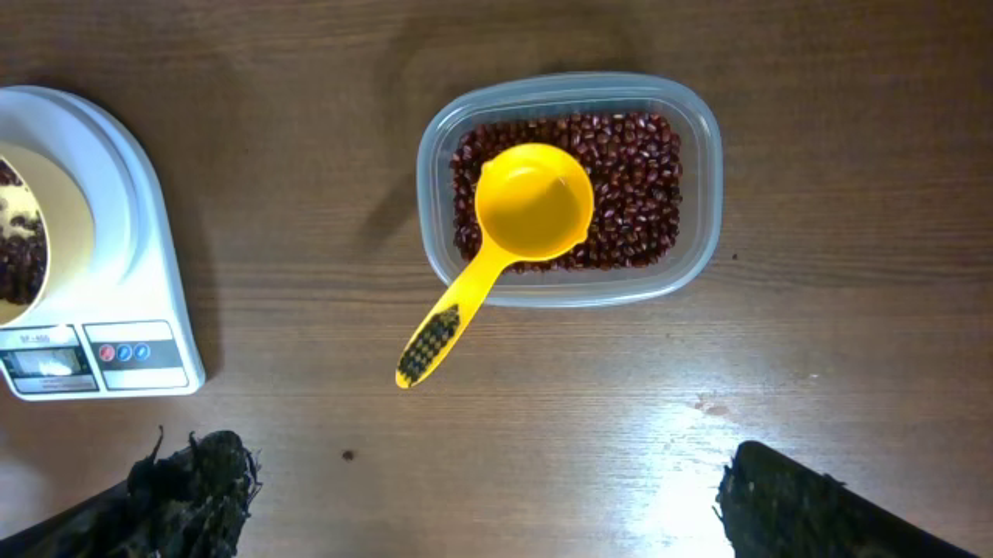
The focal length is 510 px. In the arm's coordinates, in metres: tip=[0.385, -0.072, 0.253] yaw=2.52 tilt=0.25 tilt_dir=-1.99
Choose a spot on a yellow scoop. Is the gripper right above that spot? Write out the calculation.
Yellow scoop: at (520, 217)
Going straight down, the gripper lands at: (512, 272)
Error right in the image ≈ 0.005 m
Error up in the image ≈ 0.033 m
Image right, in the arm's axes = (cos(yaw), sin(yaw)) = (cos(2.52), sin(2.52)) = (-0.813, 0.582)
Image up, in the arm's axes = (-sin(yaw), cos(yaw)) = (-0.582, -0.813)
Move = error right * image right + error up * image up = 0.005 * (-0.813, 0.582) + 0.033 * (-0.582, -0.813) = (-0.023, -0.024) m
Goal = tip + move = (0.385, -0.072) + (-0.023, -0.024) = (0.362, -0.096) m
Distance to move = sqrt((-0.023)^2 + (-0.024)^2) = 0.033 m
Lined up (within 0.02 m)? 0.033 >= 0.02, so no
